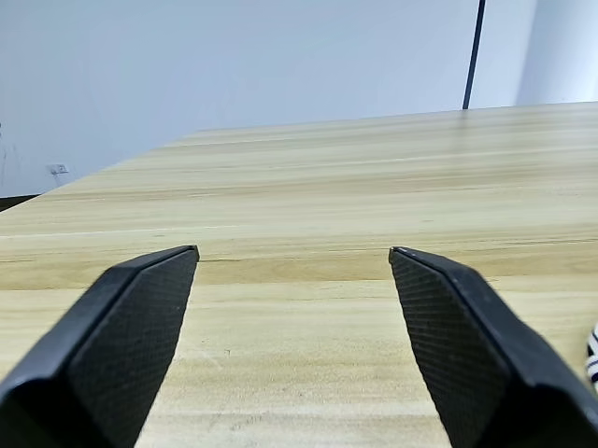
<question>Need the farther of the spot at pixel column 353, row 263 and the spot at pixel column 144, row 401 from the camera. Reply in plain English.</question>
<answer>When the spot at pixel column 353, row 263 and the spot at pixel column 144, row 401 are compared by camera distance, the farther is the spot at pixel column 353, row 263.</answer>
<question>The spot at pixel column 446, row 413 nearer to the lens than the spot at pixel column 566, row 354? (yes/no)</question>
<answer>Yes</answer>
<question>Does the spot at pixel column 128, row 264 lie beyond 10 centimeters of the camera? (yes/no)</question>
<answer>No</answer>
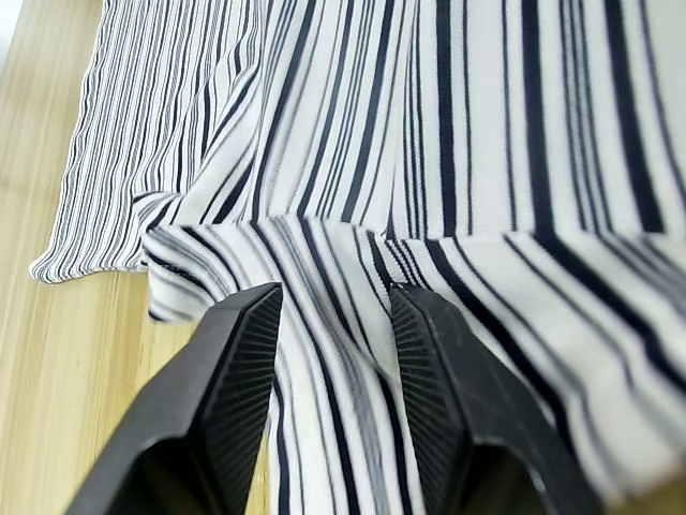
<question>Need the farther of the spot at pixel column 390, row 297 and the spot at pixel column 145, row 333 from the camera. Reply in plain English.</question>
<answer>When the spot at pixel column 390, row 297 and the spot at pixel column 145, row 333 are compared by camera distance, the farther is the spot at pixel column 145, row 333.</answer>
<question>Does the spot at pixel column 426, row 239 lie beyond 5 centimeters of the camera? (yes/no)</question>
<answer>Yes</answer>
